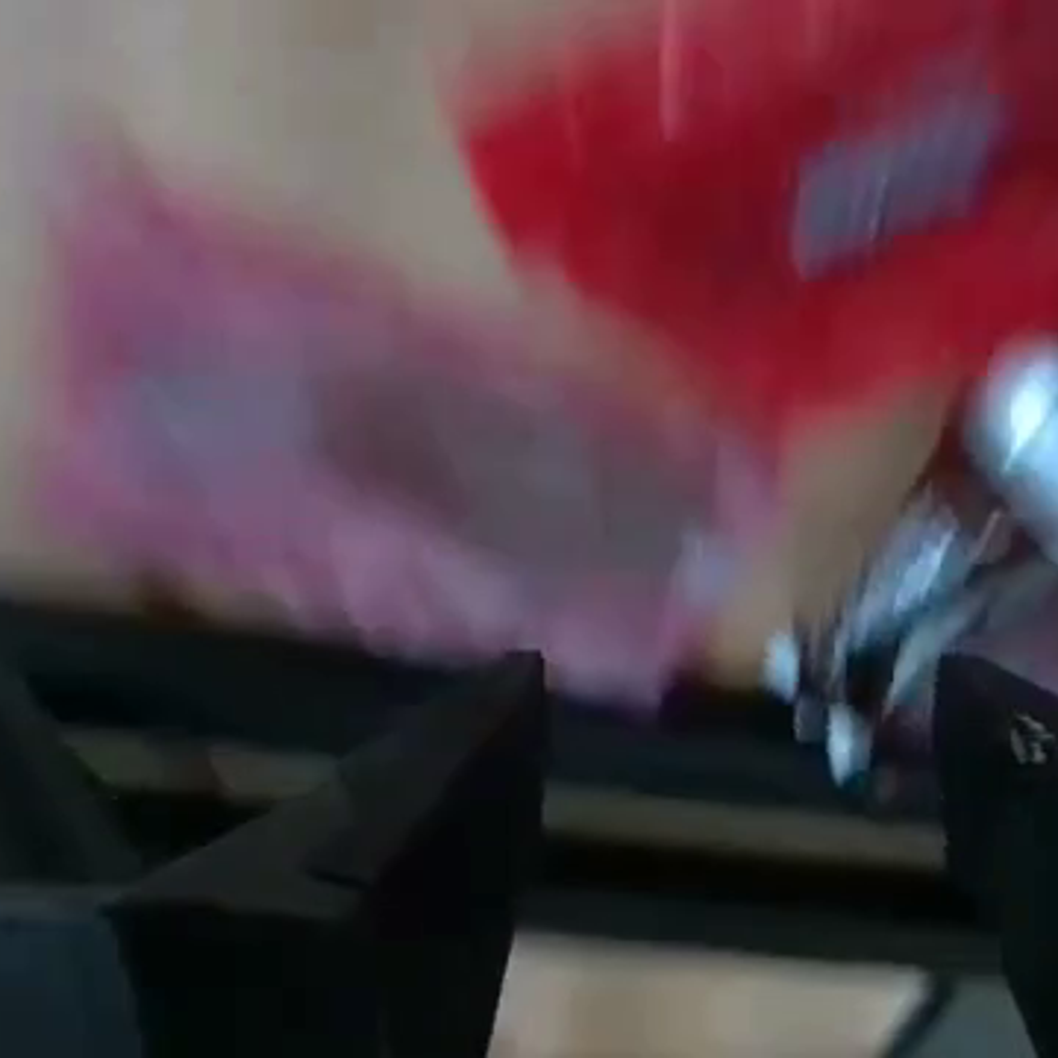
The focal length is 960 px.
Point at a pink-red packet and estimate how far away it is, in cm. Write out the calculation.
Position in the image: (321, 454)
Edge pixels: (59, 328), (703, 615)
Size in the image = √((703 − 59)² + (615 − 328)²) = 705 px
Physical size ≈ 11.8 cm
Depth = focal length × physical size / size in the image = 960 × 11.8 / 705 = 16.1 cm
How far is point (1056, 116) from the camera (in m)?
0.129
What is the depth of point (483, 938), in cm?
8.1
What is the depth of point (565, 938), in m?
0.220
